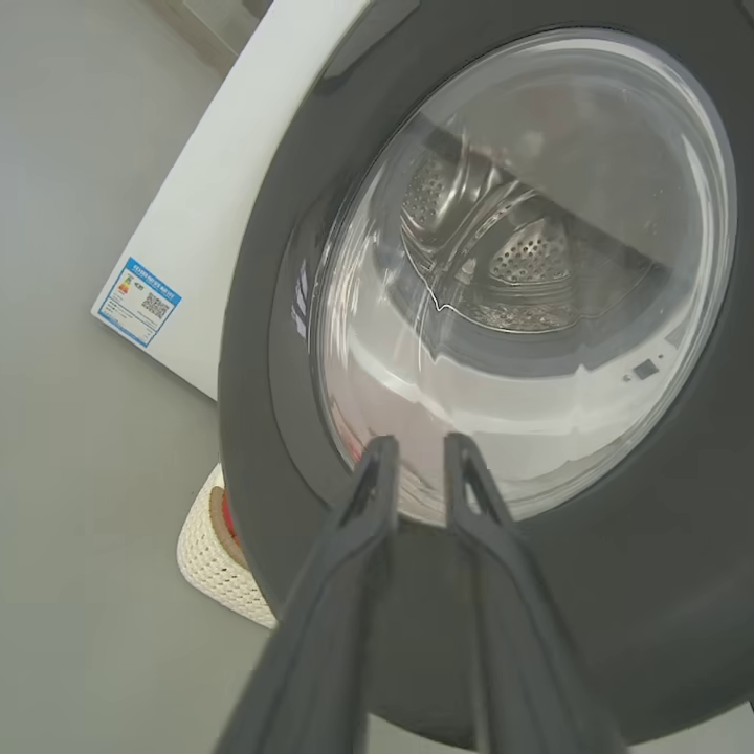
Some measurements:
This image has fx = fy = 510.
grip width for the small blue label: 7.1 cm
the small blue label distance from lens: 59.0 cm
